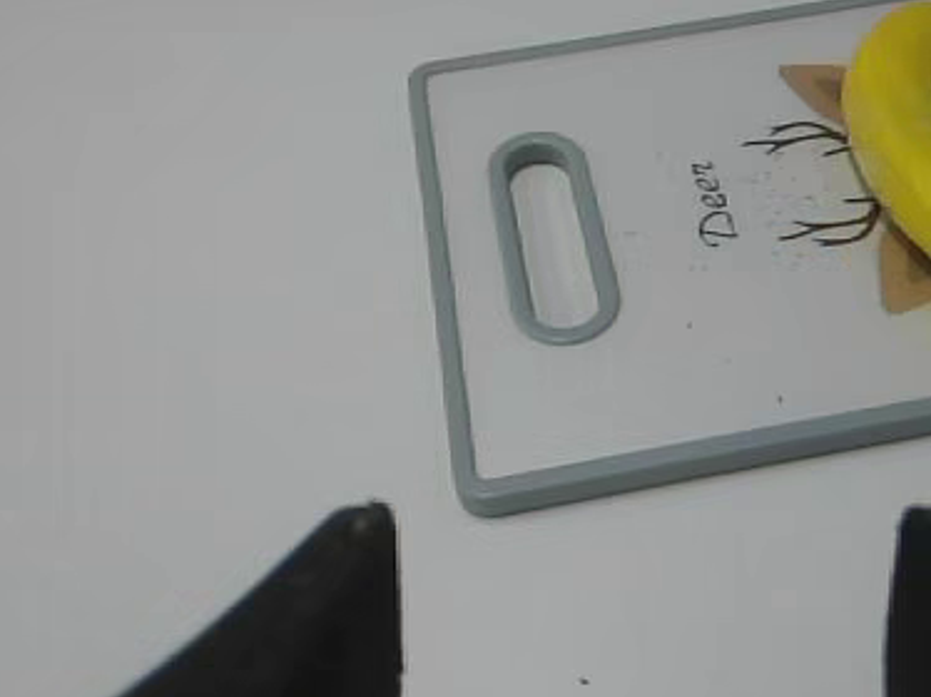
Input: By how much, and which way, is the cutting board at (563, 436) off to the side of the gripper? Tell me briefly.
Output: My estimate is 0.9 in left.
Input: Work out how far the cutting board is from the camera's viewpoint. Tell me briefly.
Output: Estimated at 16.1 in.
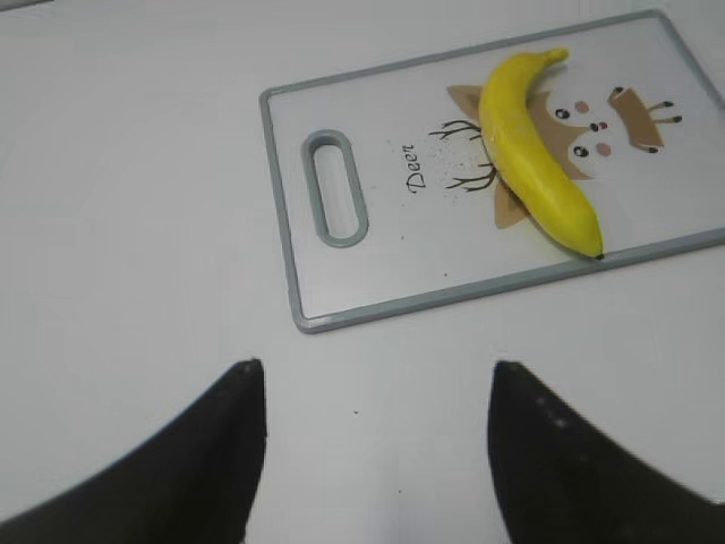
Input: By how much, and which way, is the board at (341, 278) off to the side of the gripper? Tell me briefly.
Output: My estimate is 0.8 in left.
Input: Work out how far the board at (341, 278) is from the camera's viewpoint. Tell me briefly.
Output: Estimated at 15.8 in.
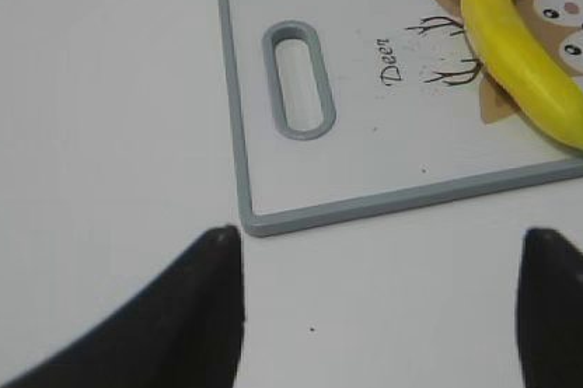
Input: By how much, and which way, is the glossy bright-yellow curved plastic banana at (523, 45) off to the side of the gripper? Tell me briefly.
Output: My estimate is 3.8 in right.
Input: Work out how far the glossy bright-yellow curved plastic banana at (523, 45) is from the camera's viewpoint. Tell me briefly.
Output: Estimated at 17.3 in.
